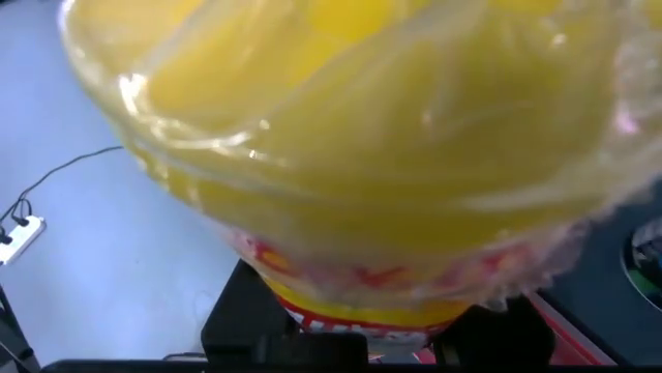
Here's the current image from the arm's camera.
- quick check: the spot at pixel (565, 356) or the spot at pixel (91, 153) closer to cam?
- The spot at pixel (565, 356).
- Need depth of the spot at pixel (199, 295) from the camera.
- About 1.18 meters.
- Please determine how far apart the spot at pixel (65, 320) and the spot at pixel (109, 217) are.
- About 0.39 meters.
- In three-dimensional space, how far apart are the spot at pixel (565, 356) and the spot at pixel (91, 153)?
- About 1.76 meters.
- Distance of the spot at pixel (65, 320) from the lens?
- About 1.21 meters.
